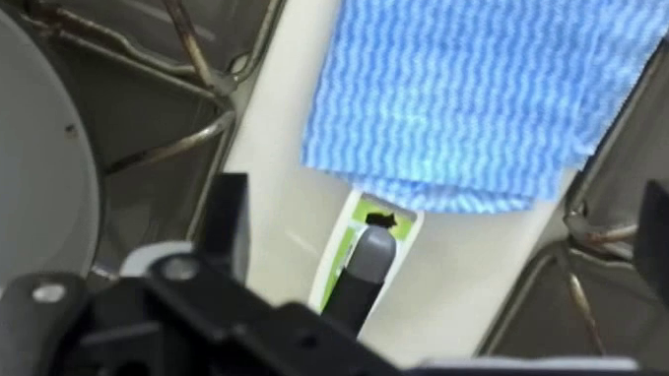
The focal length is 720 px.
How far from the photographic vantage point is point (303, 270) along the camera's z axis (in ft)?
1.34

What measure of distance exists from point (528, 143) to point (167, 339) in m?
0.28

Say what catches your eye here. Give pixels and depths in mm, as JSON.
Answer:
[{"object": "dark handle", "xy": [361, 260], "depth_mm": 334}, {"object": "towel", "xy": [479, 6], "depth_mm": 339}]

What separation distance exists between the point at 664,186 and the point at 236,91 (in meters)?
0.26

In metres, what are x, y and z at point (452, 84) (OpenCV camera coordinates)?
(0.057, -0.051, 0.350)

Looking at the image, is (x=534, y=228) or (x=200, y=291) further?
(x=534, y=228)

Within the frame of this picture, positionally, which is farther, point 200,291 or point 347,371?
point 200,291

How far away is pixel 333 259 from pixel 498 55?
13.1cm

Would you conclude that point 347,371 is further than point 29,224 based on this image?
No

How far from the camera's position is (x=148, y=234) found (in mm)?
415

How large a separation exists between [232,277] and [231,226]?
0.74 inches

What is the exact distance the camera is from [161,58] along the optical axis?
14.84 inches

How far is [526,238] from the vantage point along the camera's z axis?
38.8 centimetres

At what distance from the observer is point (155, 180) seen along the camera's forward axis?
1.314 ft

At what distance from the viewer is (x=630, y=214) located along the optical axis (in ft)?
1.26

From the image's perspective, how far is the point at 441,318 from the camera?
0.41m

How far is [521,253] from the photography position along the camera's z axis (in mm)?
391

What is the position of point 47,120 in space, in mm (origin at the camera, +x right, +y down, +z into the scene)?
(-143, -34, 352)
